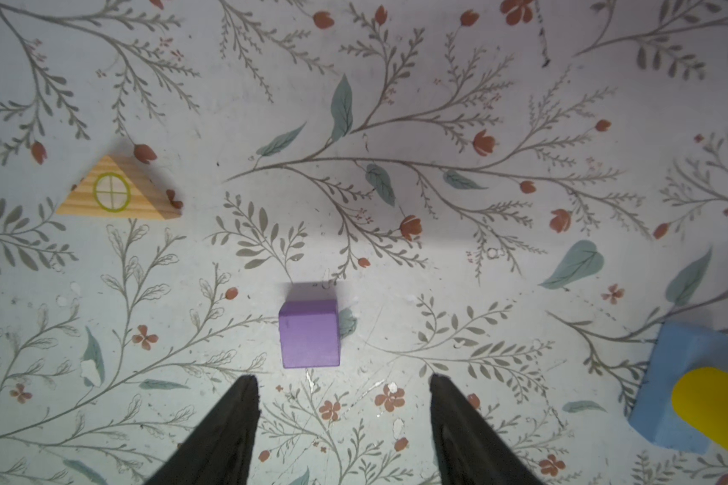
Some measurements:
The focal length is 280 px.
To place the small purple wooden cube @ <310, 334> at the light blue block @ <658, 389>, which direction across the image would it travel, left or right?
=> right
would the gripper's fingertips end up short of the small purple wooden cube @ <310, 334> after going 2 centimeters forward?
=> yes
